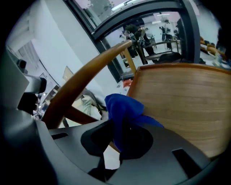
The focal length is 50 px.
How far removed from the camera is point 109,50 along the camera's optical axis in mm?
109

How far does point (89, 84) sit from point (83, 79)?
61.2cm

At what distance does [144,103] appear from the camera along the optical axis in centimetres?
13.3

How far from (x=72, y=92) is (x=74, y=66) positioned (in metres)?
0.61

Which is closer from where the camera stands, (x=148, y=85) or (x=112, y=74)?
(x=148, y=85)

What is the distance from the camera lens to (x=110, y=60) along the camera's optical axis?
11.4 centimetres

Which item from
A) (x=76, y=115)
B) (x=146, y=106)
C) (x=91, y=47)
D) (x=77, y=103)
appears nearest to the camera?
(x=76, y=115)

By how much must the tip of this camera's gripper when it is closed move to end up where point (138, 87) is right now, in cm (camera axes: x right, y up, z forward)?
(7.5, 6.9, 7.2)

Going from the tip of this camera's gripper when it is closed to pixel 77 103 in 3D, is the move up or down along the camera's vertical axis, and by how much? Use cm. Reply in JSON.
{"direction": "down", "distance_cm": 7.8}

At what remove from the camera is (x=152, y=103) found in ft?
0.40

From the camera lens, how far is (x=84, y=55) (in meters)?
0.38

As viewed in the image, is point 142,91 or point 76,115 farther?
point 142,91

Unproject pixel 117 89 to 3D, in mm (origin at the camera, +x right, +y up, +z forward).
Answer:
(-5, 37, 703)

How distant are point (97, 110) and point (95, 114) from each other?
4.8 cm

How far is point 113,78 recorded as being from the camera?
0.70m

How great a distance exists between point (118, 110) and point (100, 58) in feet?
0.34

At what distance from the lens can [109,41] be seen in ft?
2.03

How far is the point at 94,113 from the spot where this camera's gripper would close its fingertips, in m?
0.43

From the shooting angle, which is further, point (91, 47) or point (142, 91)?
point (91, 47)

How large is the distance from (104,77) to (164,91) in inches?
22.01

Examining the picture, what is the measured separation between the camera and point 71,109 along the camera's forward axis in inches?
2.52

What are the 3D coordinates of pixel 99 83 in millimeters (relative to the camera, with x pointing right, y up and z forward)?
(-190, 83, 530)

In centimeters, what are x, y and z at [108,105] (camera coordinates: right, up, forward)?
(-1.9, -2.7, 10.5)

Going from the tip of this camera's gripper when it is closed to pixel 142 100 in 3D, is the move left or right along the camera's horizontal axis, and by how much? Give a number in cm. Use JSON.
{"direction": "right", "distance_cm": 7.3}

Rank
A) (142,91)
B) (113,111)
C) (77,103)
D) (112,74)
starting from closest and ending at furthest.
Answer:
(113,111) → (142,91) → (77,103) → (112,74)

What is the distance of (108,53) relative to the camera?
0.10 m

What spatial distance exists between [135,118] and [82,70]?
125mm
